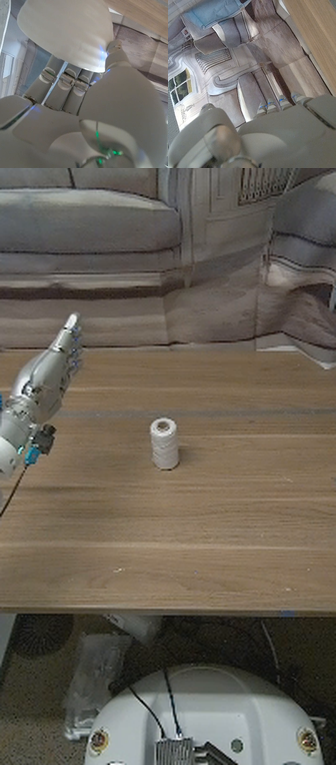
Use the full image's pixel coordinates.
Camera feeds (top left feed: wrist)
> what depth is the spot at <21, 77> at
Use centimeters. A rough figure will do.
It's 58 cm away.
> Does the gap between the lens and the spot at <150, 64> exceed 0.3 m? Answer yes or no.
Yes
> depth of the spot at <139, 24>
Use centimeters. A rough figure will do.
Looks like 54 cm.
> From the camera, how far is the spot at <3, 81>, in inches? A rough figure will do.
21 in or so.
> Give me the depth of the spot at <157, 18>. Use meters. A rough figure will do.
The camera is 0.40 m from the spot at <157, 18>.
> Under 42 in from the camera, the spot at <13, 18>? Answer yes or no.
Yes
